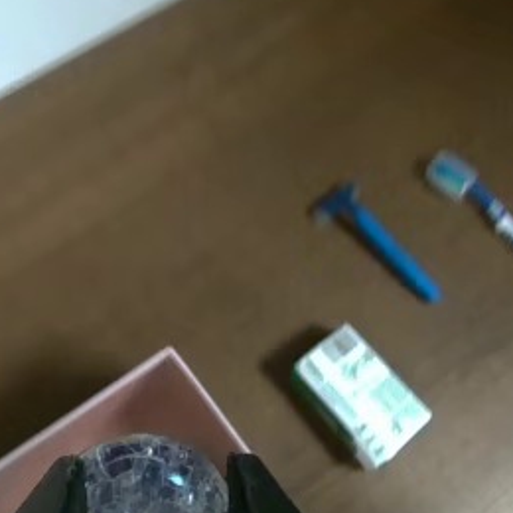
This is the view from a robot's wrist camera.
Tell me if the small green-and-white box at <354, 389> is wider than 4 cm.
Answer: Yes
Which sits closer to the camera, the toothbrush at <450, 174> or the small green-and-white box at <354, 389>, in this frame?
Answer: The small green-and-white box
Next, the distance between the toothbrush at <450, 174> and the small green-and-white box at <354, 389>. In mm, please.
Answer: 210 mm
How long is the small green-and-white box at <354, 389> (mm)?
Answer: 85 mm
